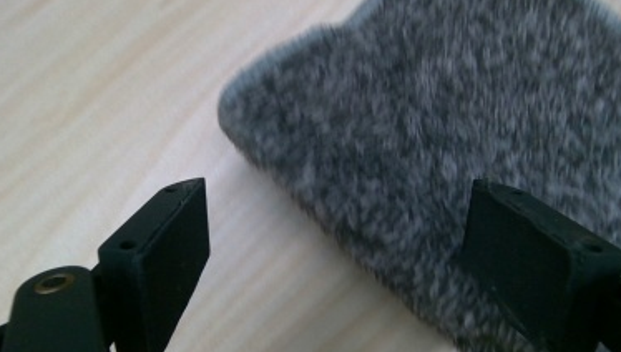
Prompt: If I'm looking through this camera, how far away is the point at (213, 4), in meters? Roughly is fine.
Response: 0.18 meters

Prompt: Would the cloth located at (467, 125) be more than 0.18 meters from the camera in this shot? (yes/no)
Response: No

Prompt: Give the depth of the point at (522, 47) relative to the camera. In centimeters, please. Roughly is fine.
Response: 15 centimeters

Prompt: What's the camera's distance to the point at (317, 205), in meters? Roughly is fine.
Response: 0.13 meters

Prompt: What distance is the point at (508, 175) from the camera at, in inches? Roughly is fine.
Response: 5 inches

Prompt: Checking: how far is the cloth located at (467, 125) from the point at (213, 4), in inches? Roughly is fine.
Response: 5 inches

